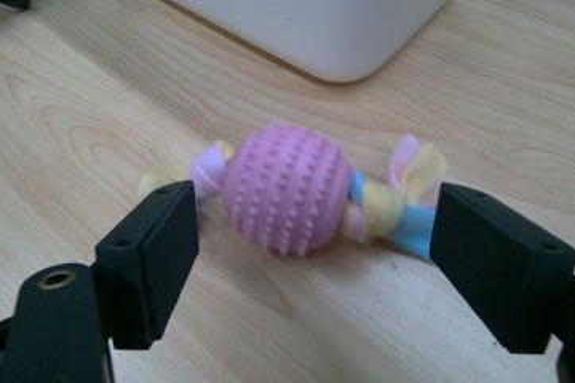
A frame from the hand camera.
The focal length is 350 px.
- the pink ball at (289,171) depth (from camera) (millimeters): 127
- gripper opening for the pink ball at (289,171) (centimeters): 4.7
